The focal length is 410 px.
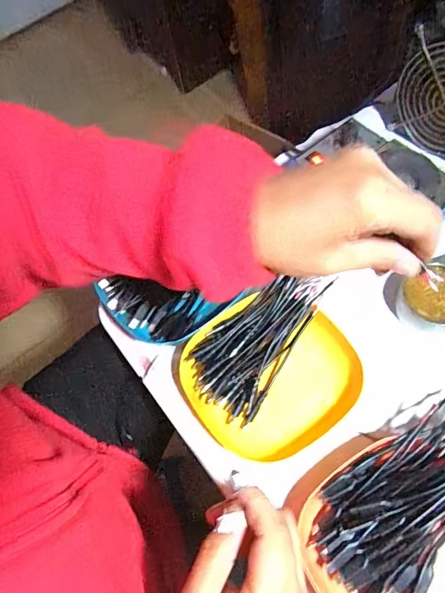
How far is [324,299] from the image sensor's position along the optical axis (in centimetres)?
36.1

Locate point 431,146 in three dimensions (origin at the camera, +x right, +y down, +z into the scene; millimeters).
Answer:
(237, -167, 465)

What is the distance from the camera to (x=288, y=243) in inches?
8.90

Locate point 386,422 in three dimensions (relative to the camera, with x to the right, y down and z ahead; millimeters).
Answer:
(142, 109, 331)

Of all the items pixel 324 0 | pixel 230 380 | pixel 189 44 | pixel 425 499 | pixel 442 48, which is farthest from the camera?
pixel 189 44

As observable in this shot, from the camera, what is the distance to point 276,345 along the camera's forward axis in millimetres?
361

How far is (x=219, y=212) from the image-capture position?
0.228 metres

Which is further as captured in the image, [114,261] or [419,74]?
[419,74]

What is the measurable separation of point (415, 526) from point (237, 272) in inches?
8.73

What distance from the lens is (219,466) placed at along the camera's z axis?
1.169ft

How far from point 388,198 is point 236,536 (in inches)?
7.98

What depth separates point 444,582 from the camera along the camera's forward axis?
270mm

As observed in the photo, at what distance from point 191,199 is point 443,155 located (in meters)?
0.366

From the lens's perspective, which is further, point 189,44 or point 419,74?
point 189,44

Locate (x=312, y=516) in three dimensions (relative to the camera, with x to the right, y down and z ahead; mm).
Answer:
(70, 171, 295)

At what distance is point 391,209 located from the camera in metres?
0.207

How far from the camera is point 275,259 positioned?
0.763 ft

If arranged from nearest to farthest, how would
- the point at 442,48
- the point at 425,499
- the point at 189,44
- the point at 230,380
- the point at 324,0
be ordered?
the point at 425,499 < the point at 230,380 < the point at 442,48 < the point at 324,0 < the point at 189,44

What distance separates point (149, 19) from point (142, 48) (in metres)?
0.078

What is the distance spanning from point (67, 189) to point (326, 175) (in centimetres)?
15.2

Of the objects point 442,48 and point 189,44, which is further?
point 189,44

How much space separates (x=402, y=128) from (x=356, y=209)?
0.338m

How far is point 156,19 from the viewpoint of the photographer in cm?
102.6
